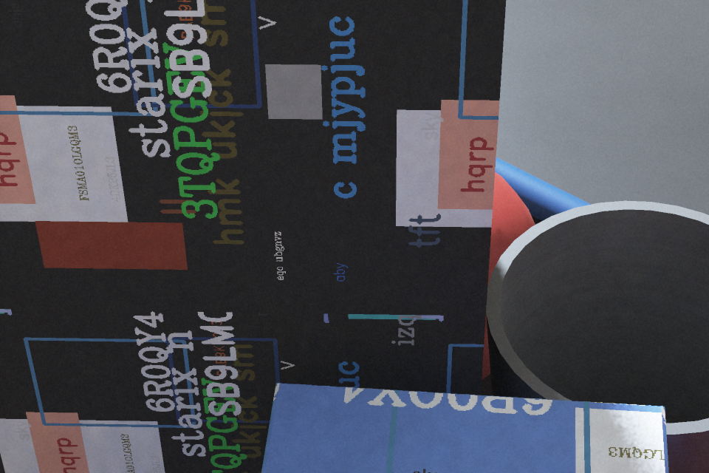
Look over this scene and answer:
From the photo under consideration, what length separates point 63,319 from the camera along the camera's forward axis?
1.066ft

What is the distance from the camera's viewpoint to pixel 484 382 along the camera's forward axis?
48.9 cm

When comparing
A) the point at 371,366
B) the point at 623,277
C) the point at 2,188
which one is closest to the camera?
the point at 2,188

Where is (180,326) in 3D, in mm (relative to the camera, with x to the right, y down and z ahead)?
(-35, 18, 325)

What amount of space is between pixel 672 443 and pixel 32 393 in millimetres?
134

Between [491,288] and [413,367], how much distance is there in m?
0.039

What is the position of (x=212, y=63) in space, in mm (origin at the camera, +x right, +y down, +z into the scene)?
(-24, -30, 279)

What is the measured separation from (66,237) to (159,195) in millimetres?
22

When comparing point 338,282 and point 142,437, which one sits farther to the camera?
point 142,437

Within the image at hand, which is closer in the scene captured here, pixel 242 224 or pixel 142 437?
pixel 242 224

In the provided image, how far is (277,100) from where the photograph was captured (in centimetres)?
28.4

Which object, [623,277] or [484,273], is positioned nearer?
[484,273]

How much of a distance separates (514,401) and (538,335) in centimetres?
8.5

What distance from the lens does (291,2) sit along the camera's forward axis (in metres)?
0.270

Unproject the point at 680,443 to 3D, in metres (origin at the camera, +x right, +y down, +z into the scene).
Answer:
(0.067, 0.043, 0.335)

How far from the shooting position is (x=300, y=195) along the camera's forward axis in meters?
0.300

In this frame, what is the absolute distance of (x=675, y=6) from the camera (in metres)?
0.626

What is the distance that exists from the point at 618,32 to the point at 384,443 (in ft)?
1.130

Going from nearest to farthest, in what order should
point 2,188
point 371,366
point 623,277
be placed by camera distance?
point 2,188 → point 371,366 → point 623,277

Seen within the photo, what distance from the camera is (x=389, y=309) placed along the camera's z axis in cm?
32.0

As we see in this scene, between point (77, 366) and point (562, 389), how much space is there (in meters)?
0.135

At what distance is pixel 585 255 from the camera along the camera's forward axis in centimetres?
38.7

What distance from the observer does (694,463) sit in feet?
1.120
